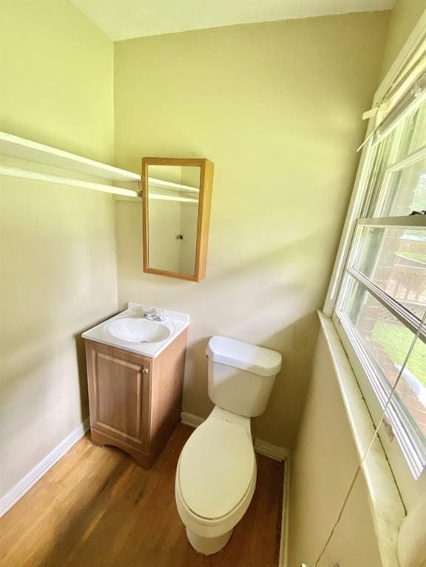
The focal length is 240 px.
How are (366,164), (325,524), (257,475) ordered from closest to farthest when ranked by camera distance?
(325,524) < (366,164) < (257,475)

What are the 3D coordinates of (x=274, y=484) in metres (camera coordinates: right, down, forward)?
(0.39, 1.30, 1.54)

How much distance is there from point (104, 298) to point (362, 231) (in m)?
1.64

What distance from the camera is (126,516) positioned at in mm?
1309

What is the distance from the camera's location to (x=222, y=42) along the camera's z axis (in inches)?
48.9

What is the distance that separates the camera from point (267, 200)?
52.7 inches

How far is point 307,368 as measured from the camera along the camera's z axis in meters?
1.48

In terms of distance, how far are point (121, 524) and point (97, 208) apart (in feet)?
5.91

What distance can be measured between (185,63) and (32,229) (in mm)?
1206

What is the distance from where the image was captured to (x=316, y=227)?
1302 millimetres

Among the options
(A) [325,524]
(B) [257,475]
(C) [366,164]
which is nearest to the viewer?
(A) [325,524]

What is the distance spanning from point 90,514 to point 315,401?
53.5 inches

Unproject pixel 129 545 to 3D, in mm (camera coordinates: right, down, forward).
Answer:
(-422, 1318, 1201)

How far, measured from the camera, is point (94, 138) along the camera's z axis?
141 centimetres

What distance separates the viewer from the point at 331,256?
51.7 inches

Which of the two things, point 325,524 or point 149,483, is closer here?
point 325,524

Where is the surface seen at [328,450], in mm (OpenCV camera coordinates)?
(414, 599, 854)

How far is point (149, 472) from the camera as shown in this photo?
1.53 meters

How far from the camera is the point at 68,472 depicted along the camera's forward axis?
1491mm

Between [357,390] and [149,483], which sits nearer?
[357,390]

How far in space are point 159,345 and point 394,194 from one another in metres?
1.34

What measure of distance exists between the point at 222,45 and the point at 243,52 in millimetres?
123

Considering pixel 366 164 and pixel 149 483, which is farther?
pixel 149 483
